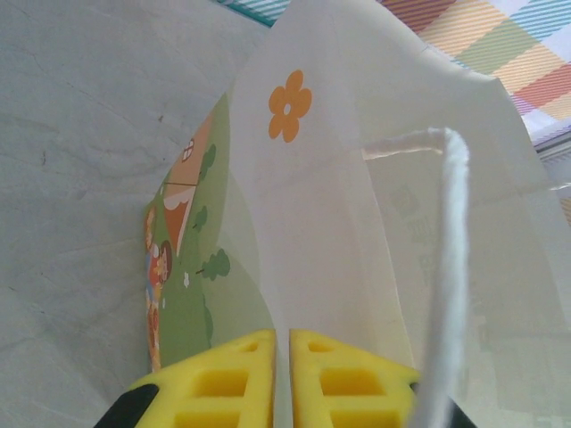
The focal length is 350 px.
Tell me how far into the scene the upright paper bag near (321, 223) sits, measured from the camera. Roughly is fine.
=> The upright paper bag near (321, 223) sits about 12 centimeters away.
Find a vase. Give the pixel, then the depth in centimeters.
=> I don't see the vase anywhere in the frame.
